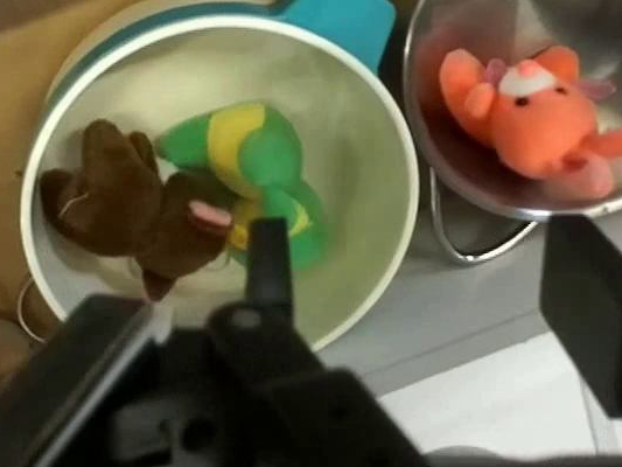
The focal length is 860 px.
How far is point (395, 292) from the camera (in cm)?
30.7
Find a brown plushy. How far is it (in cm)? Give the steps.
Position in the image: (142, 218)
Endpoints: (80, 167), (210, 260)
Span in pixels = √((210 − 80)² + (260 − 167)²) = 160 px
Actual span ≈ 5.4 cm
Depth = focal length × actual span ÷ span in pixels = 860 × 5.4 ÷ 160 = 29.0 cm
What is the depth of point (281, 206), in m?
0.291
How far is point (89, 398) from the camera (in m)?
0.100
